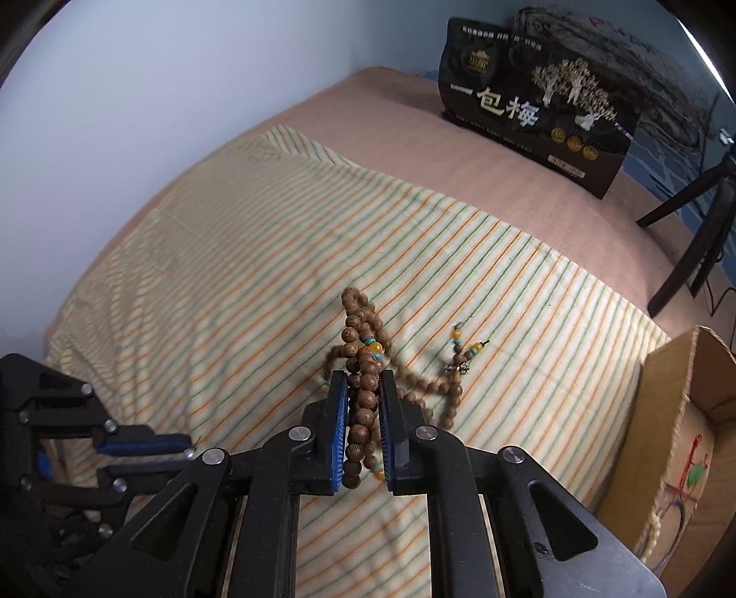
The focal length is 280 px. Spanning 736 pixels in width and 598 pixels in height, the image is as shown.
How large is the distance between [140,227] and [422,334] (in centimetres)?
34.6

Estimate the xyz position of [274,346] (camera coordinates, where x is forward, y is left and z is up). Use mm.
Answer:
(175, 56, -26)

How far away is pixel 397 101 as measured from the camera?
337mm

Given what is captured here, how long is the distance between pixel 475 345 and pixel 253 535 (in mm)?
152

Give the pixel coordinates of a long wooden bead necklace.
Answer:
(364, 396)

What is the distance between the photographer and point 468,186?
230mm

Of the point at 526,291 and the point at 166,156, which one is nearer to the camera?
the point at 526,291

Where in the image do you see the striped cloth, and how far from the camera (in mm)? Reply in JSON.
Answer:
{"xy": [230, 285], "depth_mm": 200}

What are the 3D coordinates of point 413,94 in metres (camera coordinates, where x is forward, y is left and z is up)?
(0.345, -0.079, 0.329)

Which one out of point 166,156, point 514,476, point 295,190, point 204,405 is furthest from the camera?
point 166,156

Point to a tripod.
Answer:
(701, 239)

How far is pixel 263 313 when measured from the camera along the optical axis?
0.612 ft

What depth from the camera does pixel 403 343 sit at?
0.165 m

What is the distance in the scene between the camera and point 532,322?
161mm

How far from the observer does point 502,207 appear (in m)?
0.215

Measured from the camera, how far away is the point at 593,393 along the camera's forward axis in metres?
0.131

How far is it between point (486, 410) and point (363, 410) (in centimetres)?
8.1

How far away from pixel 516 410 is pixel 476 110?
31.8cm

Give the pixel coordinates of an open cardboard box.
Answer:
[681, 442]

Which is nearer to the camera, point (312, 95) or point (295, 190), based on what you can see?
point (295, 190)

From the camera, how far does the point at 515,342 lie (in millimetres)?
157
